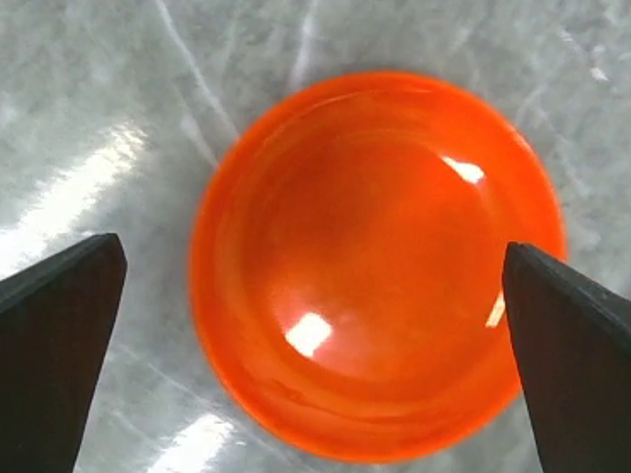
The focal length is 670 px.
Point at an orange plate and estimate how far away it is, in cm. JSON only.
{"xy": [358, 222], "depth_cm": 26.6}
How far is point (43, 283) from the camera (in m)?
0.11
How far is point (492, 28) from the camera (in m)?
0.29
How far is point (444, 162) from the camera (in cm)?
27.3
